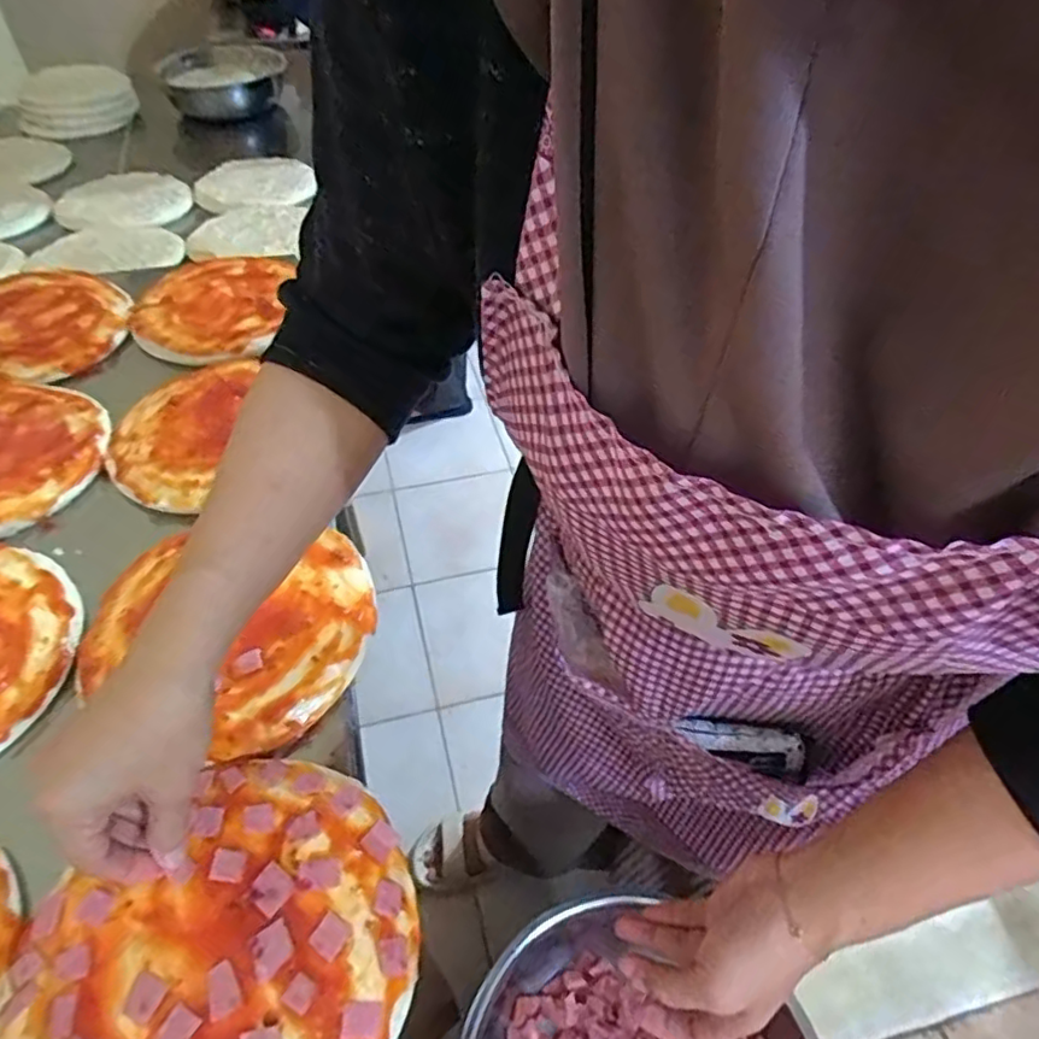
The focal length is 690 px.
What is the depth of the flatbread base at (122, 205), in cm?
111.7
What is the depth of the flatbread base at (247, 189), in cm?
116.0
